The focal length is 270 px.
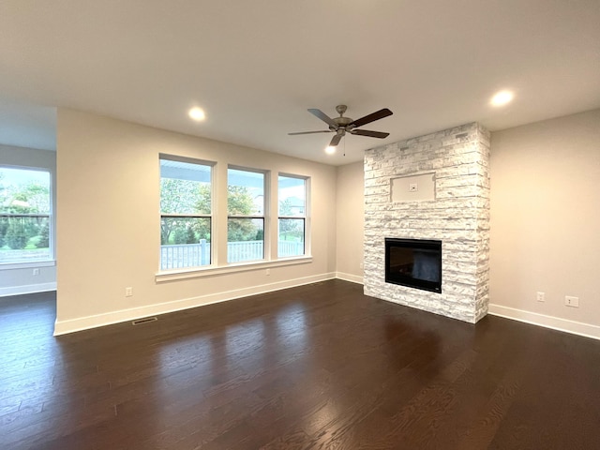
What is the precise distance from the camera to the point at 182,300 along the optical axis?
4176 mm

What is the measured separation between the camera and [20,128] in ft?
13.0

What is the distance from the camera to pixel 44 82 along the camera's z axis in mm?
2639

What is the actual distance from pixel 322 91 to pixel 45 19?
2.17 metres

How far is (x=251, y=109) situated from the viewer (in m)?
3.22

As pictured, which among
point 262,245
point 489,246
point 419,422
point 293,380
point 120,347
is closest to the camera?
point 419,422

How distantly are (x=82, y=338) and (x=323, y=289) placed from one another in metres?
3.80

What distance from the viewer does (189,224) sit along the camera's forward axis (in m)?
4.41

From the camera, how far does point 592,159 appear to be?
3195mm

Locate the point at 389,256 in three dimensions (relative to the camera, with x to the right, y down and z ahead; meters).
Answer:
(1.58, 0.55, 4.69)

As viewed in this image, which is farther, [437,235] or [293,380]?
[437,235]

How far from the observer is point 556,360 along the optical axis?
104 inches

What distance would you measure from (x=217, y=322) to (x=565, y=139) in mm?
5097

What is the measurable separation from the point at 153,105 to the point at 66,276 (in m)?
2.35

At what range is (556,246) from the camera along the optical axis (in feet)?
11.3

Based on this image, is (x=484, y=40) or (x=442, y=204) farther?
(x=442, y=204)

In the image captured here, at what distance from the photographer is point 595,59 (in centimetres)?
220

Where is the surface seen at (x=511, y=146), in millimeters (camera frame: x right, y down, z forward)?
(3016, -1117, 3797)

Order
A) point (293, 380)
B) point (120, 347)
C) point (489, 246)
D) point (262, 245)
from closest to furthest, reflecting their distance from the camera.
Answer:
point (293, 380), point (120, 347), point (489, 246), point (262, 245)

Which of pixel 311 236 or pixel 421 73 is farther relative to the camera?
pixel 311 236

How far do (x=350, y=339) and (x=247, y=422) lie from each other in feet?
5.25

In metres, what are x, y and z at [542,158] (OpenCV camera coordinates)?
(3.23, -0.88, 3.54)

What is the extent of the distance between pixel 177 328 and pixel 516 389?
140 inches
